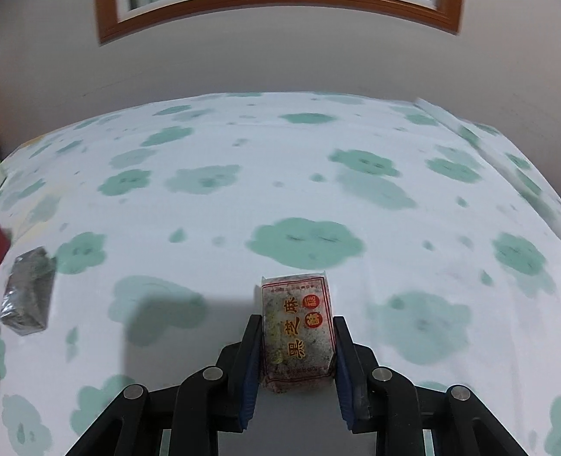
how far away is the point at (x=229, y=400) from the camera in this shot around 6.4 cm
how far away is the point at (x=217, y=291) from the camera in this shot around 14.7 cm
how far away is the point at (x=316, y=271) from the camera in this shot around 15.8 cm
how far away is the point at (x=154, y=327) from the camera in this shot around 12.7 cm
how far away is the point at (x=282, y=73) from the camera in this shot around 80.7 cm
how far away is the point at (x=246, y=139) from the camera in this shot around 28.2 cm
